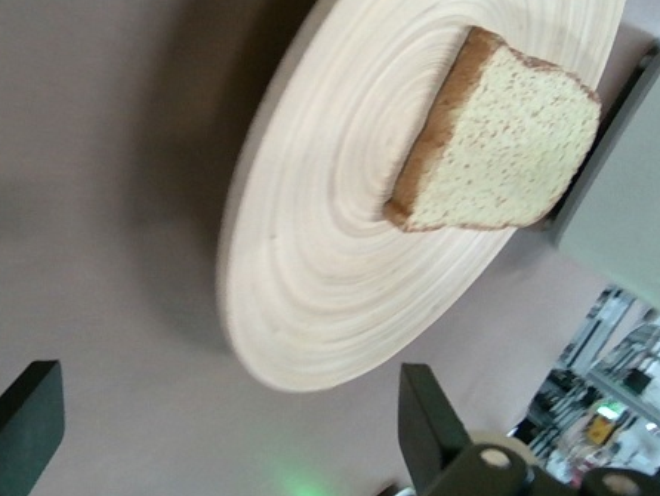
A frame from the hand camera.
In the approach direction, what's the distance between the fingertips and the plate located at <381, 261> in cm? Tell me briefly. Answer: Around 18.4cm forward.
How far laterally do the gripper fingers have to travel to be aligned with the plate located at <381, 261> in cm? Tell me briefly. Answer: 7.9cm right.
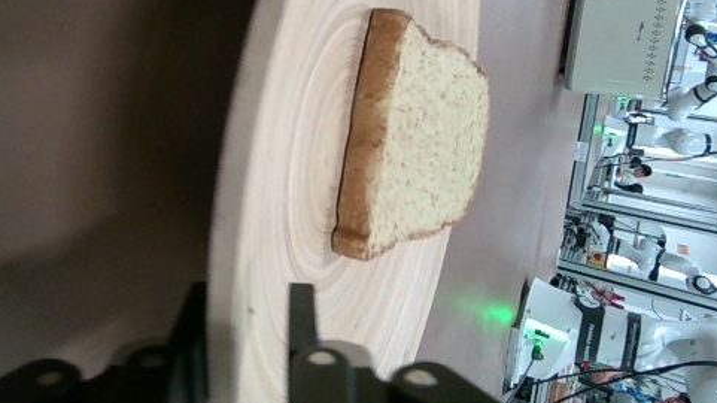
In the approach direction, what's the distance between the fingertips and the plate located at <315, 55> in cm? Tell me briefly. Answer: Around 5.7cm forward.
How far laterally do the gripper fingers have to travel to be aligned with the toast located at <419, 139> in cm? Tell me briefly. Answer: 7.5cm right.
